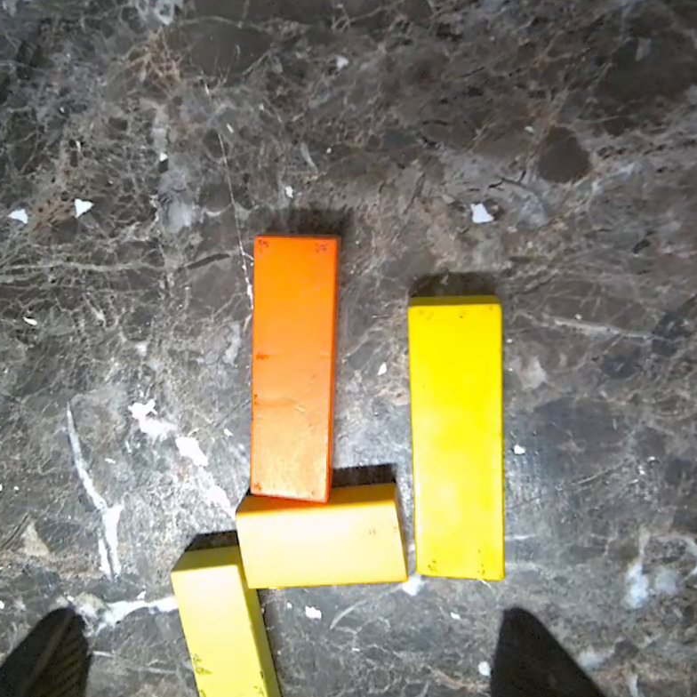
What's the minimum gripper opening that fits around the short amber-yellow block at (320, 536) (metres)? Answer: 0.029m
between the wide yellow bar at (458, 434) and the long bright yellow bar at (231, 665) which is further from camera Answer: the long bright yellow bar
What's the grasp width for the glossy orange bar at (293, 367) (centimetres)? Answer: 3.0cm
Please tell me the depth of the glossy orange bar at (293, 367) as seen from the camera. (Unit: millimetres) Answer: 211mm
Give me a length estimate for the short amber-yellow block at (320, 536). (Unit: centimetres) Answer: 6.0cm
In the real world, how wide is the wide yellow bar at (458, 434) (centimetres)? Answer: 3.0cm
